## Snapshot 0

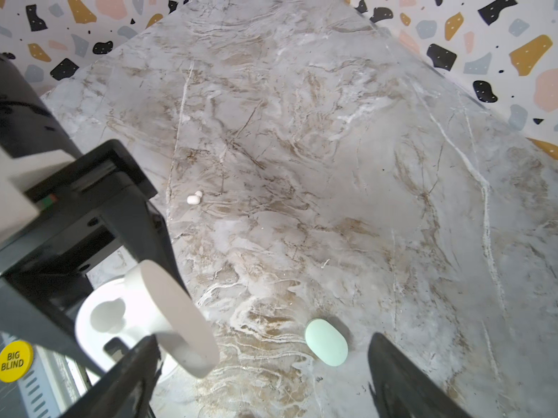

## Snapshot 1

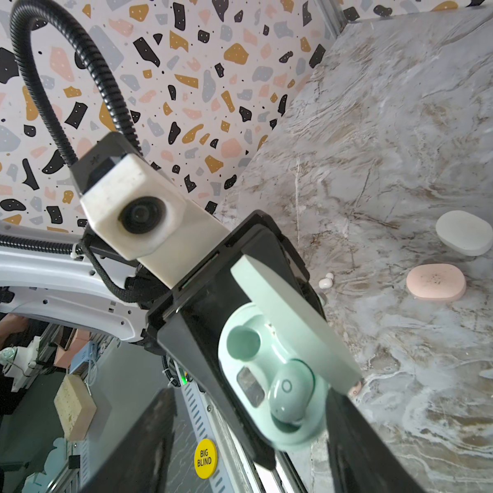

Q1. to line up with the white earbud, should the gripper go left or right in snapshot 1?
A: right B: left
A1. A

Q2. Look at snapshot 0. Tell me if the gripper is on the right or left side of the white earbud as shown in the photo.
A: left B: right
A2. B

